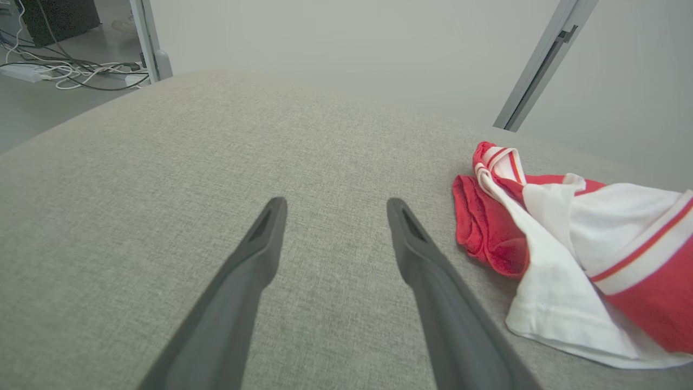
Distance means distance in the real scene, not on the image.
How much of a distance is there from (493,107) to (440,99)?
0.425ft

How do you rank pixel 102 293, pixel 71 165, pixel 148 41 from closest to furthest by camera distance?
1. pixel 102 293
2. pixel 71 165
3. pixel 148 41

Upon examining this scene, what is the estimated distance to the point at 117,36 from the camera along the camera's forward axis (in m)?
1.635

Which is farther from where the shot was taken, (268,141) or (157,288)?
(268,141)

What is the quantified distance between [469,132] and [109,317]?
395 mm

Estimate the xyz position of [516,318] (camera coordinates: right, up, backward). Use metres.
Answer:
(0.100, -0.077, -0.152)

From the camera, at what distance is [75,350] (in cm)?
12.1

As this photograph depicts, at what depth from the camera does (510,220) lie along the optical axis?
0.182 m

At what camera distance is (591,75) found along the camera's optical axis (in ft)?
1.845

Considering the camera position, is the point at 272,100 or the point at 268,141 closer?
the point at 268,141

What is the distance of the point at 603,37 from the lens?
0.518 meters

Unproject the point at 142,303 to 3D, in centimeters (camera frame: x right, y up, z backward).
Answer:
(-11.1, -6.3, -14.0)

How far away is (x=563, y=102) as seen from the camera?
612 mm

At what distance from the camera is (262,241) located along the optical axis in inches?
3.10

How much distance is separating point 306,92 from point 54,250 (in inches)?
12.71

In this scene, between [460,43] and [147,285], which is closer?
[147,285]

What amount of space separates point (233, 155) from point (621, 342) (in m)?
0.306

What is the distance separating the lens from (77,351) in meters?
0.121

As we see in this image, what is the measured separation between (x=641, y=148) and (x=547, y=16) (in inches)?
16.46

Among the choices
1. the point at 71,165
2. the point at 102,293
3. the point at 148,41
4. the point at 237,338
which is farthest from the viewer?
the point at 148,41

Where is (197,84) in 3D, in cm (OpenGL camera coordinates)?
(-20.9, 14.5, -36.9)

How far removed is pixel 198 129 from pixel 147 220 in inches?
4.77

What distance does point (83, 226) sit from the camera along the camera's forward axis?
0.169m
